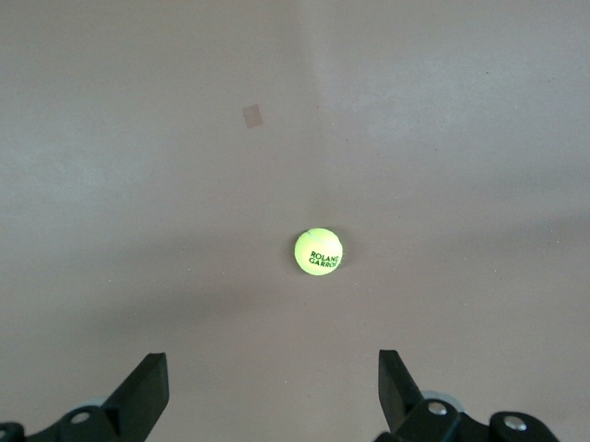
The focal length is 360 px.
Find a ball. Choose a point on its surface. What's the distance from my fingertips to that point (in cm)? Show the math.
Where the fingertips would meet: pixel (275, 359), depth ≈ 16.4 cm
Ball: pixel (318, 251), depth ≈ 48.9 cm
Ahead = object depth − fingertip depth = 48.9 − 16.4 = 32.5 cm
Right of the fingertips ≈ 3.9 cm
Down from the fingertips ≈ -2.6 cm
Distance = √(ahead² + right² + down²) = √(32.5² + 3.9² + (-2.6)²) = 32.8 cm
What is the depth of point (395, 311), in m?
0.573
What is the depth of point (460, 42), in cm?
51.0
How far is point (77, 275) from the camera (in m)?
0.559
